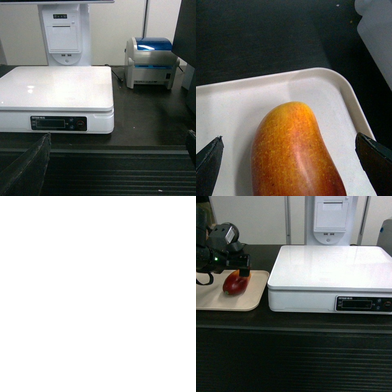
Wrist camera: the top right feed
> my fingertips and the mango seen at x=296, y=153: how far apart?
About 1.0 cm from the mango seen at x=296, y=153.
